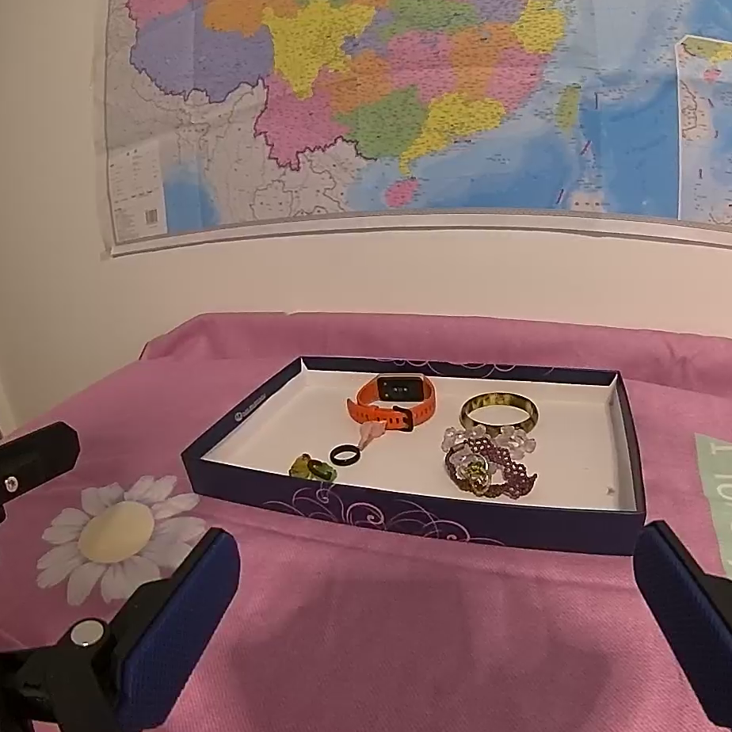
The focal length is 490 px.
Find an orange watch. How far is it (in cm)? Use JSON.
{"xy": [411, 389], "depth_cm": 42.2}
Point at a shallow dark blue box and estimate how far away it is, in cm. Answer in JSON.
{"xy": [565, 528], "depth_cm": 24.7}
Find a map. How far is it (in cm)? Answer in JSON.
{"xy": [455, 32], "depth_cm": 38.2}
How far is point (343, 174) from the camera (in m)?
0.48
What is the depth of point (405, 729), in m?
0.17
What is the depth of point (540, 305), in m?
0.48
